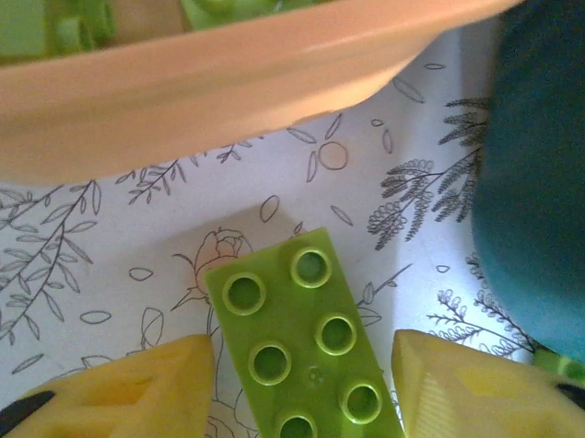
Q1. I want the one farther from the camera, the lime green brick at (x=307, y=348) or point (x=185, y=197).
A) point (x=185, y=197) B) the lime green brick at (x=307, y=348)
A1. A) point (x=185, y=197)

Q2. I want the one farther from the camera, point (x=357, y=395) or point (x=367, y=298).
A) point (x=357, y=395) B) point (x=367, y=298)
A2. B) point (x=367, y=298)

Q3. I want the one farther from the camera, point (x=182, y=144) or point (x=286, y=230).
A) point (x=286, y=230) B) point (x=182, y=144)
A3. A) point (x=286, y=230)

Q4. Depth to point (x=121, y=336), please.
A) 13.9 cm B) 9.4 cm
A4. B) 9.4 cm

